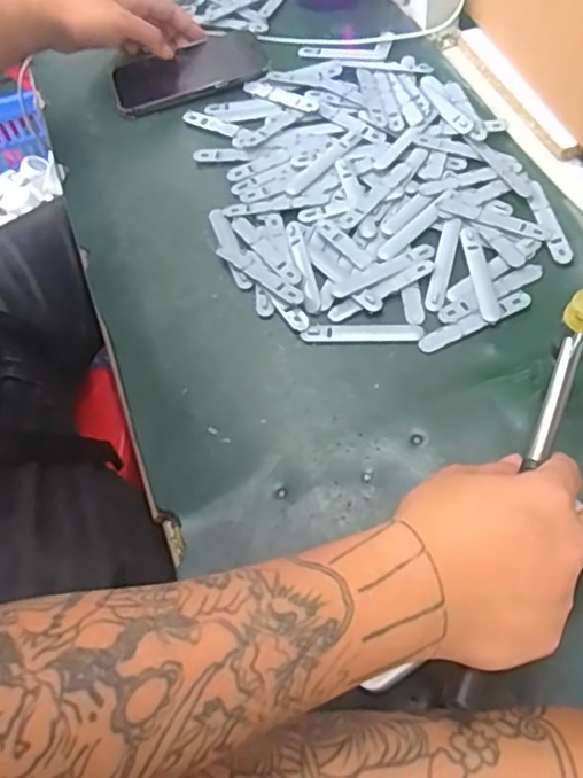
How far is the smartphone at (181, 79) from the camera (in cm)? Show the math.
Edge pixels: (114, 92), (264, 50)
True size across the view ≈ 16.3 cm
Size in pixels = √((264 - 114)² + (92 - 50)²) = 156 px
Focal length ≈ 700 px
Depth = focal length · true size / size in pixels = 700 · 16.3 / 156 = 73.1 cm
